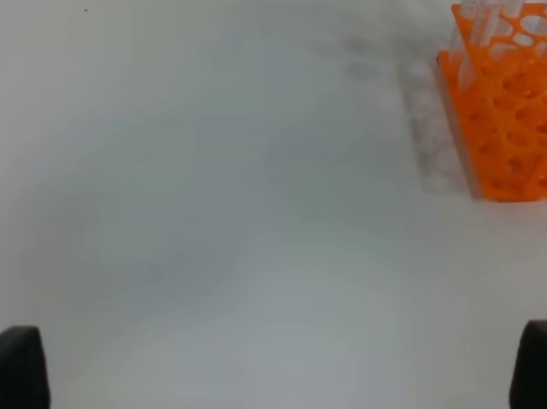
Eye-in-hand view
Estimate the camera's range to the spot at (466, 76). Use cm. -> About 44.1cm
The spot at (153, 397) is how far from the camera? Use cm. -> About 31.2cm
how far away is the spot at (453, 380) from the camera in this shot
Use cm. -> About 32.4cm
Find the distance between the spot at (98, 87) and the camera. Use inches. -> About 18.4in
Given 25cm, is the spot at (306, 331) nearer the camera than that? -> No
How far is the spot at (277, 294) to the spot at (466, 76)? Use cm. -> About 21.6cm
